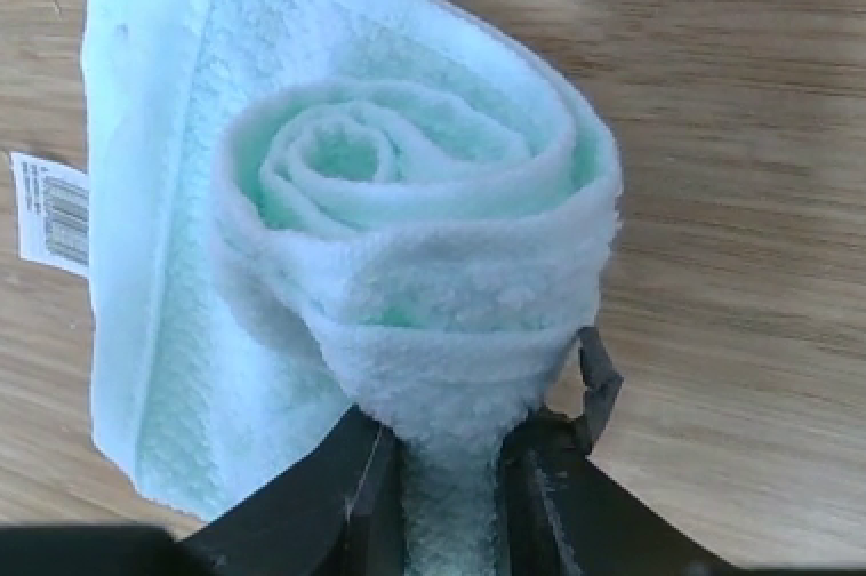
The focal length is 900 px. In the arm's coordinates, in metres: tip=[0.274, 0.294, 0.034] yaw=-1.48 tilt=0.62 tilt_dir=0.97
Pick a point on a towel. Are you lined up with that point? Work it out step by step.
Towel: pixel (357, 195)
Going straight down, the gripper lands at: (510, 345)
Error right in the picture ≈ -0.003 m
Error up in the picture ≈ 0.043 m
Picture right, in the arm's axes = (cos(yaw), sin(yaw)) = (cos(-1.48), sin(-1.48)) = (0.091, -0.996)
Picture up, in the arm's axes = (-sin(yaw), cos(yaw)) = (0.996, 0.091)
Move = error right × picture right + error up × picture up = -0.003 × (0.091, -0.996) + 0.043 × (0.996, 0.091) = (0.043, 0.007) m
New position = tip + move = (0.274, 0.294) + (0.043, 0.007) = (0.317, 0.301) m
Distance to move = √(0.043² + 0.007²) = 0.044 m
Lined up (within 0.02 m)? 0.044 ≥ 0.02, so no
